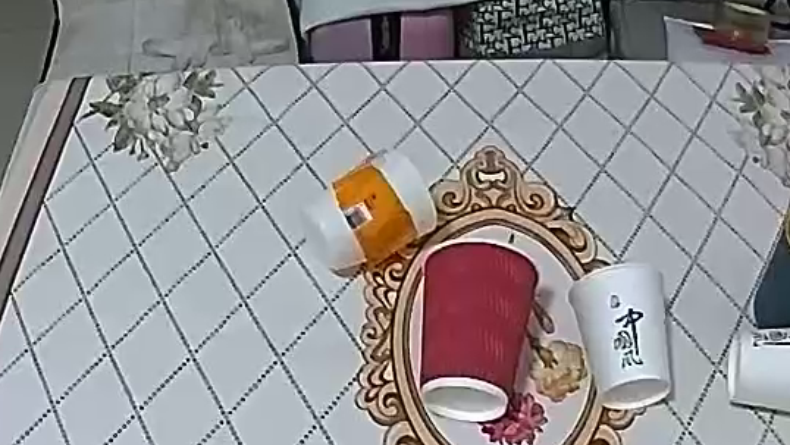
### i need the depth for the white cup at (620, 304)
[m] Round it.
About 0.63 m.

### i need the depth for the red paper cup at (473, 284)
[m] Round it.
About 0.64 m.

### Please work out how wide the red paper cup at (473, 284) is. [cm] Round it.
About 8 cm.

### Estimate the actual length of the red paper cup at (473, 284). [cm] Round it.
About 13 cm.

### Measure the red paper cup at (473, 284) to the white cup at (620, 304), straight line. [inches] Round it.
About 4 in.

